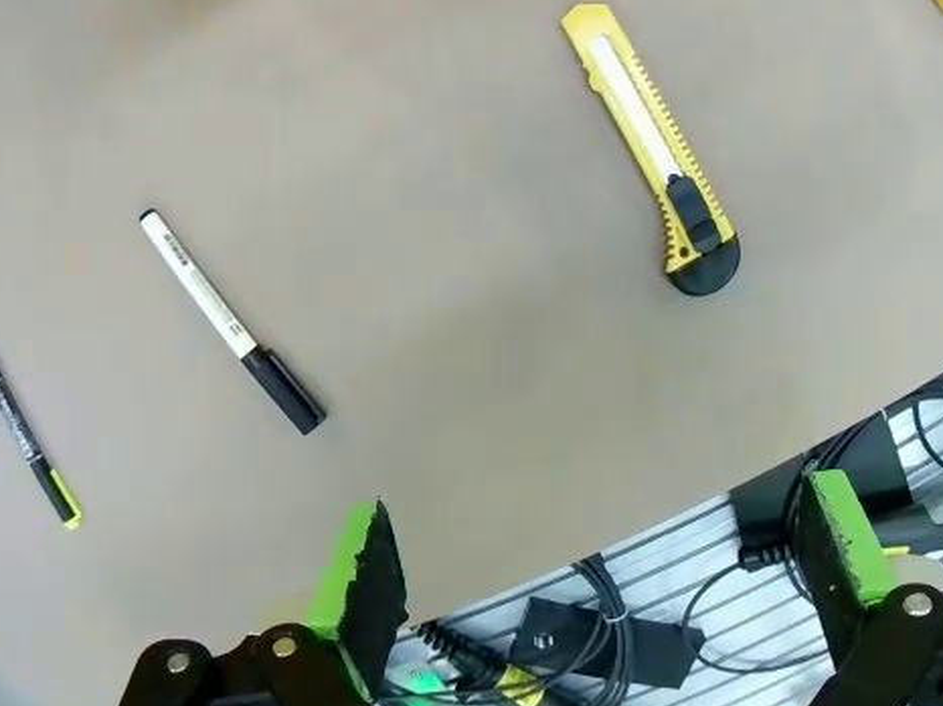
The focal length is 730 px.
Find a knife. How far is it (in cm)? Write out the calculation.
Pixel: (656, 152)
Endpoints: (597, 5), (716, 291)
Size in the image = √((716 − 597)² + (291 − 5)²) = 310 px
True size ≈ 14.3 cm
Depth = focal length × true size ÷ size in the image = 730 × 14.3 ÷ 310 = 33.7 cm
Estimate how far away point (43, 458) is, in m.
0.36
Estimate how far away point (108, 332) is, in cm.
34.4
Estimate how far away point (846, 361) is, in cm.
35.9
